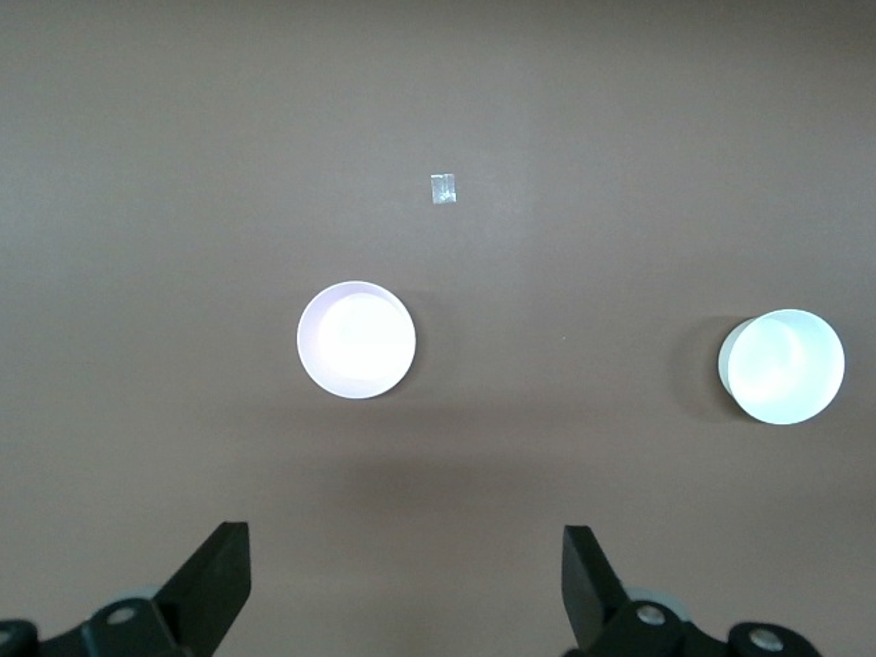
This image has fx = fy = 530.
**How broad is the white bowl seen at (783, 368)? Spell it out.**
Five inches

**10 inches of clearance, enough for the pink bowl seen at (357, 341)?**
Yes

